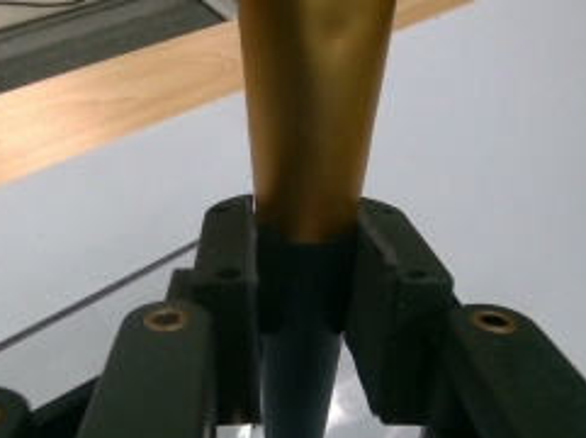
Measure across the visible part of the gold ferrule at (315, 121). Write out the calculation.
Physical span ≈ 2.1 cm
Opposite edges: (249, 121), (373, 121)
Span in pixels = 373 − 249 = 124 px
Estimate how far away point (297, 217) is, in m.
0.10
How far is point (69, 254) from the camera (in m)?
0.24
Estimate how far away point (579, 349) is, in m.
0.23
